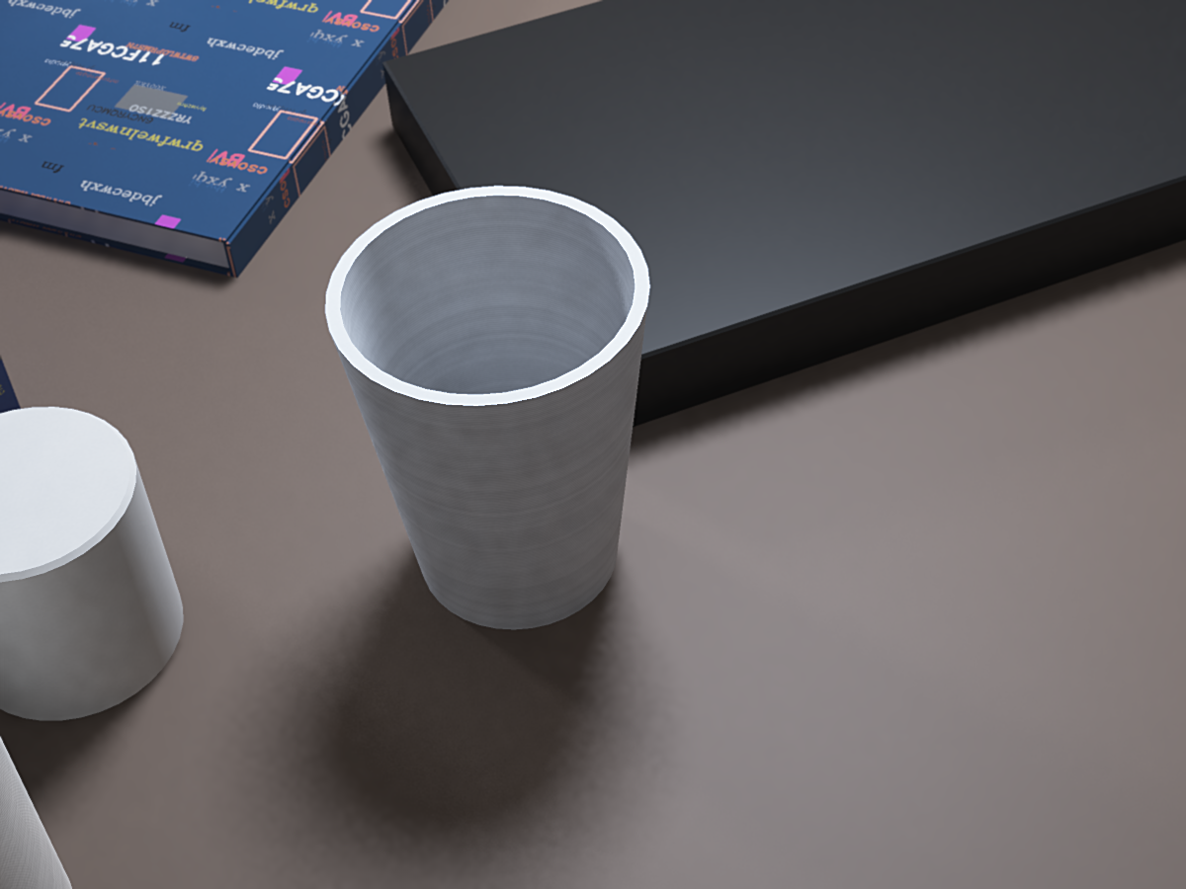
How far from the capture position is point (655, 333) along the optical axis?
469 mm

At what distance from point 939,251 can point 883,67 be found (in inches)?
3.11

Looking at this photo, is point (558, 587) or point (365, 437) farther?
point (365, 437)

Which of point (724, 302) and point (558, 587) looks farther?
point (724, 302)

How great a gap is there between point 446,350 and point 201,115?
0.535ft

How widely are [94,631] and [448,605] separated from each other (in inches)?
3.14

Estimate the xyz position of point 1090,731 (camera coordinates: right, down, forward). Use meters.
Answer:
(0.107, 0.062, 0.413)

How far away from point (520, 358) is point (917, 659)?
11.3 centimetres

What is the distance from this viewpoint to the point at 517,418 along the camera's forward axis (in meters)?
0.376

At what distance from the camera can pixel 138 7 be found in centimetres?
59.7

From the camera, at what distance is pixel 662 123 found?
1.727 ft

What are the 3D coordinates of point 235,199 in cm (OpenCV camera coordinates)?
(-9.9, -6.8, 53.0)

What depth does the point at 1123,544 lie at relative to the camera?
0.447 meters

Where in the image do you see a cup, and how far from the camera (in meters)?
(491, 325), 0.437 meters

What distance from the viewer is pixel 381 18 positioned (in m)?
0.587

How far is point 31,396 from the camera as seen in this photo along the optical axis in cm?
50.0

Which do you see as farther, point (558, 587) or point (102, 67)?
point (102, 67)

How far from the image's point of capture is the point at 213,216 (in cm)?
52.5
